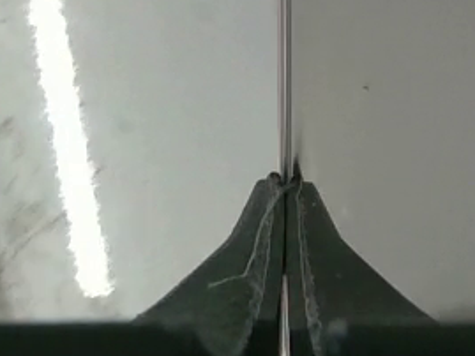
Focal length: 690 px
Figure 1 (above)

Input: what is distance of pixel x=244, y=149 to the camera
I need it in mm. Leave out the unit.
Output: 212
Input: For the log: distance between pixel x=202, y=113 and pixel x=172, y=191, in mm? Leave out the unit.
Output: 27
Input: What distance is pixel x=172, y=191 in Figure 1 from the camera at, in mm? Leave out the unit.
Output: 219
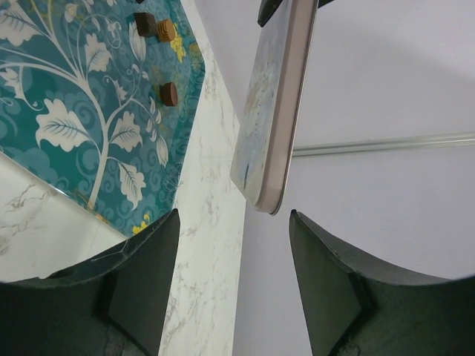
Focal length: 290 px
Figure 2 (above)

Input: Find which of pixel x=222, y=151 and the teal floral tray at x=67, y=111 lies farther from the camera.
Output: pixel x=222, y=151
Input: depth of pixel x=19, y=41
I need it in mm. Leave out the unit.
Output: 213
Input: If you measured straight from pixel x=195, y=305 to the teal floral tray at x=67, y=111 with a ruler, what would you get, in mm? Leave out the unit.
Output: 364
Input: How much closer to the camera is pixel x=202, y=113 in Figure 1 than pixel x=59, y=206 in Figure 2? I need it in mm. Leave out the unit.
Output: 34
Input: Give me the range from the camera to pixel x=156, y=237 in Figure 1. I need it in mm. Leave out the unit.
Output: 226
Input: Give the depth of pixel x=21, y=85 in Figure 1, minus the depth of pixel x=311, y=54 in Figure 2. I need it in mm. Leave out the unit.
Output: -456
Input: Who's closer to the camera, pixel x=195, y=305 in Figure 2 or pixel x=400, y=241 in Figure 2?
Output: pixel x=195, y=305 in Figure 2
